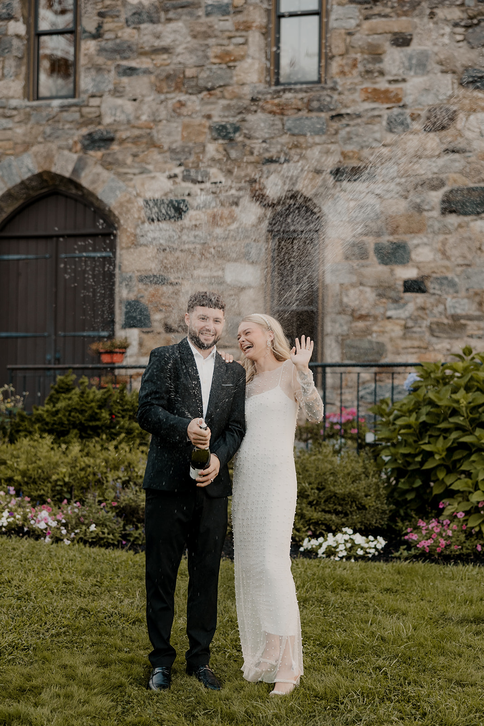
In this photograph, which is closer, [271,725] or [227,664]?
[271,725]

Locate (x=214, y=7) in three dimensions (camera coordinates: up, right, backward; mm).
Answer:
(4220, -323, -7992)

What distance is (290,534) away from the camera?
3012 mm

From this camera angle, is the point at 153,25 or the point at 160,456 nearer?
the point at 160,456

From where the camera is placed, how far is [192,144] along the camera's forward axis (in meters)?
8.02

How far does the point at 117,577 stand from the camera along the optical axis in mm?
4180

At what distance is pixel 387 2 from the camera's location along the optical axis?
25.1ft

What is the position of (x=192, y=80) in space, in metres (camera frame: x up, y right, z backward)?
(3.38, -0.60, -8.03)

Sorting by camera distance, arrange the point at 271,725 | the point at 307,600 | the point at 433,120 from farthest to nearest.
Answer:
the point at 433,120 > the point at 307,600 > the point at 271,725

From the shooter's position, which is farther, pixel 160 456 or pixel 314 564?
pixel 314 564

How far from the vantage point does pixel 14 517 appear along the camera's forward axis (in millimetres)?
5086

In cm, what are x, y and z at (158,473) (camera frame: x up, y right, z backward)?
(-47, -36, -289)

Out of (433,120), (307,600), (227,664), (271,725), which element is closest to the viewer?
(271,725)

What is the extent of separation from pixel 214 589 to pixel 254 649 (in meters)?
0.35

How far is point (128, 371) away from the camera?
787 cm

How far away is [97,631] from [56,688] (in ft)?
1.98

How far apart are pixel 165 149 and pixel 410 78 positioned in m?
2.93

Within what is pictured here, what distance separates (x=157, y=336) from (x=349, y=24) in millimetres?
4229

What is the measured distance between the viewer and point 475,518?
4.69m

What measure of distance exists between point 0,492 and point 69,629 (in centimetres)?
217

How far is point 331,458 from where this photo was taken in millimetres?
5570

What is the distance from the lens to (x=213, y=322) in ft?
9.61

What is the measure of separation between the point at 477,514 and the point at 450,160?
4457 mm
